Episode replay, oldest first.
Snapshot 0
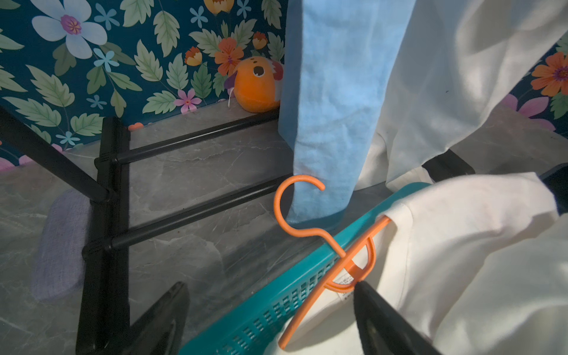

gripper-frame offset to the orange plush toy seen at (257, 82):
3 centimetres left, 7 centimetres up, 36 centimetres forward
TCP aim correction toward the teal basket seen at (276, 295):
0 centimetres right, 7 centimetres down
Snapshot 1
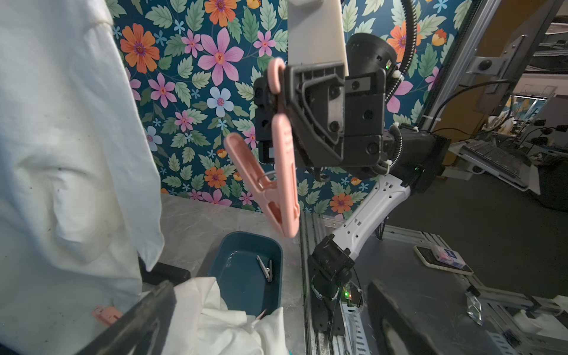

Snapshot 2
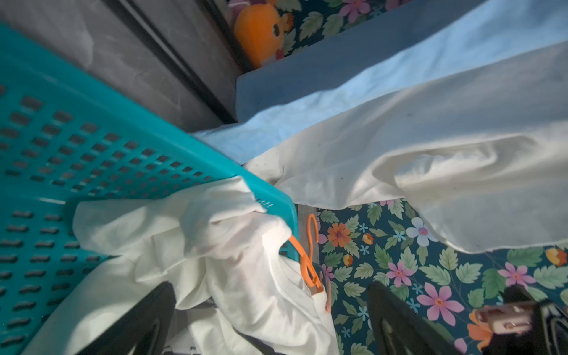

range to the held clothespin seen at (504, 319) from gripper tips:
33 centimetres
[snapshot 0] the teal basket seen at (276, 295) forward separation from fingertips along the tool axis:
4 centimetres
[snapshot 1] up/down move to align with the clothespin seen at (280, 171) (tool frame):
5 centimetres up
